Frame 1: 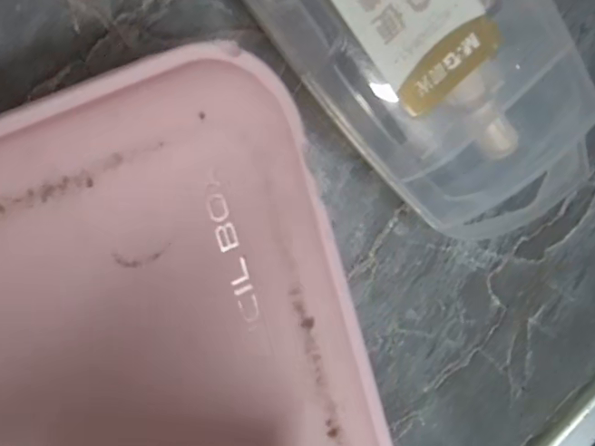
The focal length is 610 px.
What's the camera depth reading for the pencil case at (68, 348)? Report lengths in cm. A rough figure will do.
10
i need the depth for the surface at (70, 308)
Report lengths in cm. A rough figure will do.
10
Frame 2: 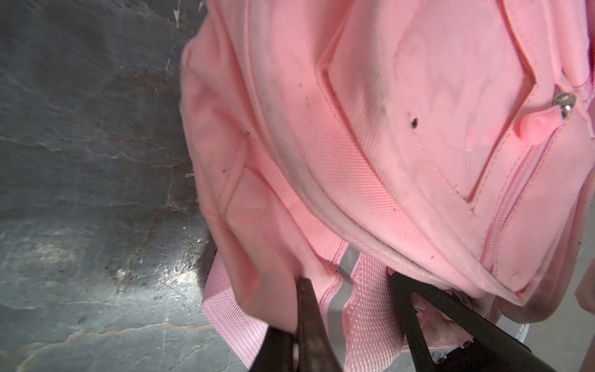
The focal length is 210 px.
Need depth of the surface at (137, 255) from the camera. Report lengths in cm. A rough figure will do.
10
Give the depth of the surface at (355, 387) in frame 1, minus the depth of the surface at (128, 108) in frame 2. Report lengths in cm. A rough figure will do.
4
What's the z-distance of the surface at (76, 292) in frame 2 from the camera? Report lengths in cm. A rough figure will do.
9
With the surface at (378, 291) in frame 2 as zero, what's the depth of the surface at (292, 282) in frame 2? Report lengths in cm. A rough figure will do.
-4
